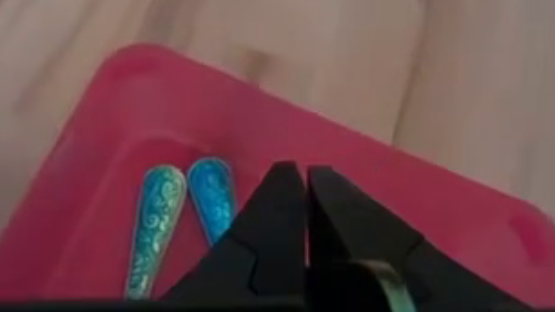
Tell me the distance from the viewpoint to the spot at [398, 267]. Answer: I'd estimate 2.7 in.
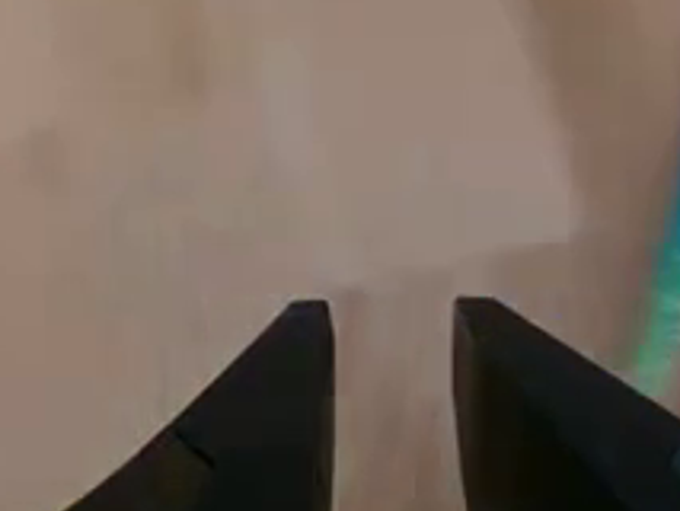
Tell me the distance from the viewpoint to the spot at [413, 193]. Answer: I'd estimate 5.6 in.
